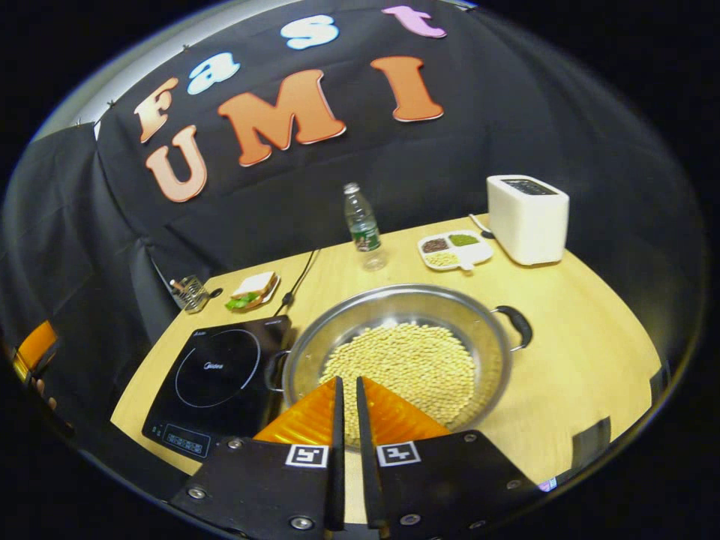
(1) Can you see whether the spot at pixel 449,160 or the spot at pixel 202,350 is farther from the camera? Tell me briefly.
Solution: I think the spot at pixel 449,160.
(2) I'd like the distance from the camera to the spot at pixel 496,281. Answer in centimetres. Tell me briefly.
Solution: Around 40.2 cm.
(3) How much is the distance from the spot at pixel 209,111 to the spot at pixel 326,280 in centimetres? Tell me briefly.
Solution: roughly 78.0 cm
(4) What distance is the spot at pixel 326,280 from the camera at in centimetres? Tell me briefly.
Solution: Its depth is about 57.5 cm.
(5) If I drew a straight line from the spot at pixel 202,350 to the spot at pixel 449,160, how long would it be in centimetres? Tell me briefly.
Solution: Around 85.0 cm.
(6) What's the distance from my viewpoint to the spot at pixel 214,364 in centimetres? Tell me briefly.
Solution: The spot at pixel 214,364 sits about 31.9 cm away.
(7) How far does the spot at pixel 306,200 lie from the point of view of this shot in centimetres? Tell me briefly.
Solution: About 73.5 cm.
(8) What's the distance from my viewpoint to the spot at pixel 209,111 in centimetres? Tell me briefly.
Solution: Maybe 52.8 cm.
